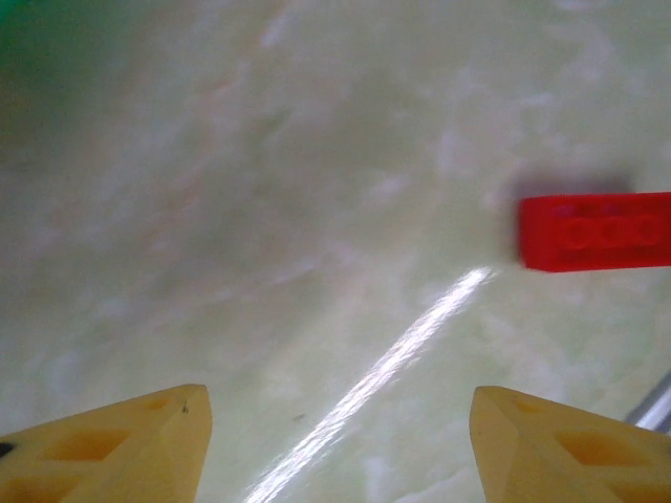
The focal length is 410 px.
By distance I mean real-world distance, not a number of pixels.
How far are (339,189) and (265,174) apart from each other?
0.104 feet

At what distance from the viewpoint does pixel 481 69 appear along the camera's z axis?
0.598 feet

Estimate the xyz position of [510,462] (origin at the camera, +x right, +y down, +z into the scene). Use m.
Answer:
(0.031, 0.037, 0.072)

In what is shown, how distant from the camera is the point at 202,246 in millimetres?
172

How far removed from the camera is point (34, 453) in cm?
6.1

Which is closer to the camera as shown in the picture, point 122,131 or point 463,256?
point 122,131

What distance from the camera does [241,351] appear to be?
0.177 meters

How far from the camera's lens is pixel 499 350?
192 millimetres

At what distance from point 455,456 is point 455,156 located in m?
0.139

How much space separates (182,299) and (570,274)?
177 mm

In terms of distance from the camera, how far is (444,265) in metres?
0.186

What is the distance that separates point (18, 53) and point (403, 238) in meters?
0.171

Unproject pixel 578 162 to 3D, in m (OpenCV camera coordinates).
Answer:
(0.113, -0.041, 0.191)

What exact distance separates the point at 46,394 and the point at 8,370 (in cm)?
1.7

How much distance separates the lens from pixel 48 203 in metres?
0.164

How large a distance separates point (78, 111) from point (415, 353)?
0.572 feet

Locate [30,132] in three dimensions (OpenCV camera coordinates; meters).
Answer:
(-0.120, -0.047, 0.161)

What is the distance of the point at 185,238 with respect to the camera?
0.171 m

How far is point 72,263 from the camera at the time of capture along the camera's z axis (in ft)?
0.545
